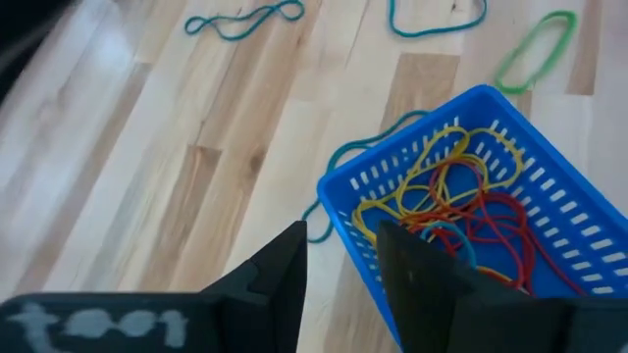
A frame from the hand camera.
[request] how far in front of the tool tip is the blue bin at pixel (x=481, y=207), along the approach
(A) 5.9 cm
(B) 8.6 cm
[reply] (B) 8.6 cm
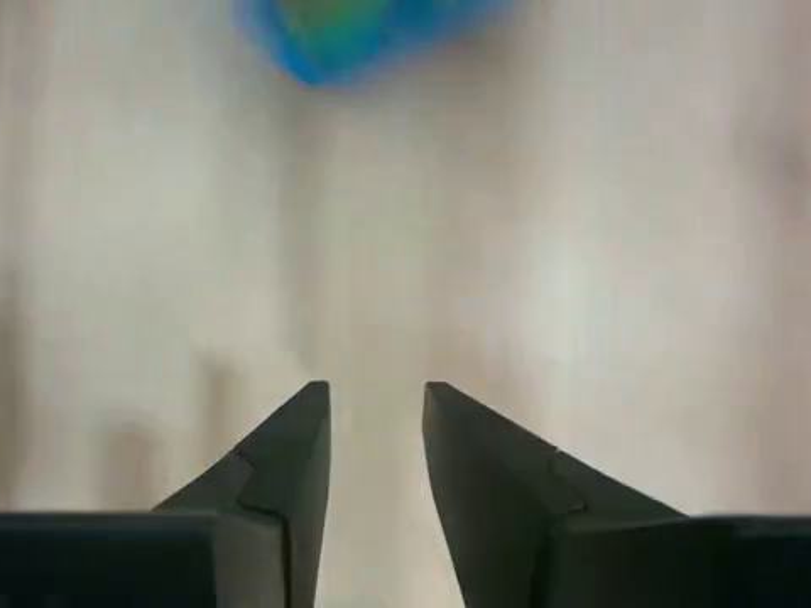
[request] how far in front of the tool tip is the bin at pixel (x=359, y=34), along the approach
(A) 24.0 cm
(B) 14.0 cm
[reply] (B) 14.0 cm
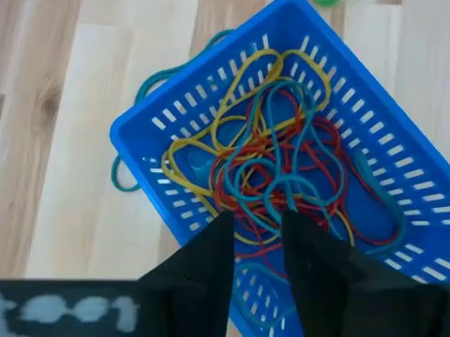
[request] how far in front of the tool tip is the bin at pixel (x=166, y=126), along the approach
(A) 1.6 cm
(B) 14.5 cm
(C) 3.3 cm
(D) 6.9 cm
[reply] (D) 6.9 cm
